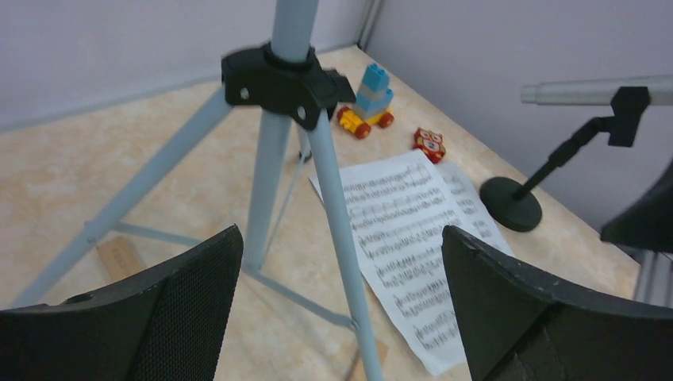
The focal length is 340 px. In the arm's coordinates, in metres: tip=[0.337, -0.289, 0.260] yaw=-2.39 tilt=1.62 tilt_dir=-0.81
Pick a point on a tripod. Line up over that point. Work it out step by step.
Tripod: at (276, 79)
Going straight down, the gripper lands: below the image
Offset right in the image ≈ -0.041 m
Offset up in the image ≈ 0.069 m
Image right, in the arm's axes = (cos(yaw), sin(yaw)) = (cos(-2.39), sin(-2.39)) = (-0.731, -0.683)
Image up, in the arm's axes = (-sin(yaw), cos(yaw)) = (0.683, -0.731)
Move = offset right × image right + offset up × image up = -0.041 × (-0.731, -0.683) + 0.069 × (0.683, -0.731) = (0.077, -0.022) m
Target = tip + move = (0.337, -0.289) + (0.077, -0.022) = (0.414, -0.311) m
Distance to move = √(0.077² + (-0.022)²) = 0.080 m
Lined up to begin with (within 0.02 m)? 0.080 ≥ 0.02, so no
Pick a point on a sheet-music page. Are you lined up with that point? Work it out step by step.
Sheet-music page: at (402, 202)
Going straight down, the gripper lands: below the image
Offset right in the image ≈ 0.155 m
Offset up in the image ≈ 0.251 m
Image right, in the arm's axes = (cos(yaw), sin(yaw)) = (cos(-2.39), sin(-2.39)) = (-0.731, -0.683)
Image up, in the arm's axes = (-sin(yaw), cos(yaw)) = (0.683, -0.731)
Move = offset right × image right + offset up × image up = 0.155 × (-0.731, -0.683) + 0.251 × (0.683, -0.731) = (0.058, -0.289) m
Target = tip + move = (0.337, -0.289) + (0.058, -0.289) = (0.395, -0.578) m
Distance to move = √(0.058² + (-0.289)²) = 0.295 m
Lined up (within 0.02 m)? 0.295 ≥ 0.02, so no
